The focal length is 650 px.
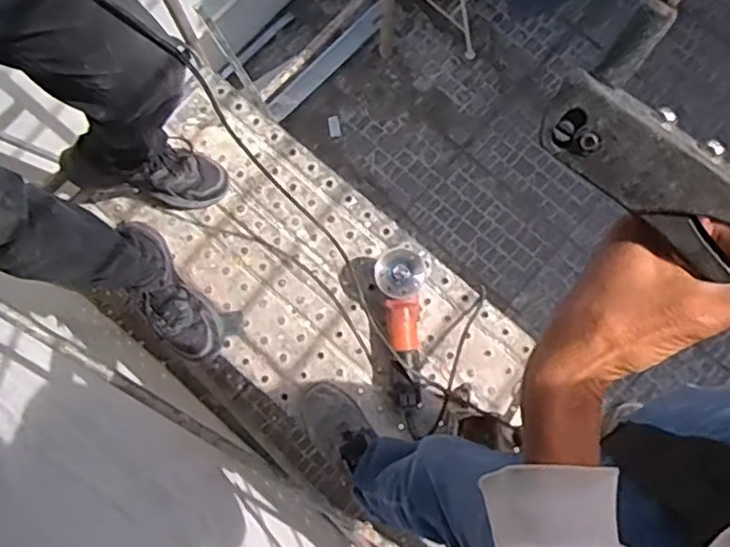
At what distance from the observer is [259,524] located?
1438 mm

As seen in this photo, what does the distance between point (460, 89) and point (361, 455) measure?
1.47 m

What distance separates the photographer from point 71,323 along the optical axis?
4.932 ft

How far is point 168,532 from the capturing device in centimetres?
105.7

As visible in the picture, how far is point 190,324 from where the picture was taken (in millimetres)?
1163

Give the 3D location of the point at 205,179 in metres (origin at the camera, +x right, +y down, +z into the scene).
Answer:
(-0.302, -0.178, 1.236)

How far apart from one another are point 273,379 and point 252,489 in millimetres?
552

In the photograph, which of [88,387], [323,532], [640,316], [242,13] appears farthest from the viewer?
[242,13]

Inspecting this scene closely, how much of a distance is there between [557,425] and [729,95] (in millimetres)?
2249

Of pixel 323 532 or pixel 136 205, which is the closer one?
pixel 136 205

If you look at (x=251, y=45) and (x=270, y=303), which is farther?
(x=251, y=45)

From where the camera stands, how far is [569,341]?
0.32 metres

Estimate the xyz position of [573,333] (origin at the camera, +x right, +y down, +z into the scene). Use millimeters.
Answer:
(103, 30, 321)

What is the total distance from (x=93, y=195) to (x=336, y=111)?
3.533ft

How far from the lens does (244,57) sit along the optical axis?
84.97 inches

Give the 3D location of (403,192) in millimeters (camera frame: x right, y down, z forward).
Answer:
(122, -260, 2094)

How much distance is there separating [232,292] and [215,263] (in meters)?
0.07

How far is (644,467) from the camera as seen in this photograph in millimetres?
525

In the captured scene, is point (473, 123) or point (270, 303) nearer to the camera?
point (270, 303)

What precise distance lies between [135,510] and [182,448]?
1.366ft

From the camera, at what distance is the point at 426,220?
209.9cm

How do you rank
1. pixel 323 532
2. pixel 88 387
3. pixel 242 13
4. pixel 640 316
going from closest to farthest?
pixel 640 316 → pixel 88 387 → pixel 323 532 → pixel 242 13

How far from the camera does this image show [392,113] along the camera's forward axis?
7.008 feet
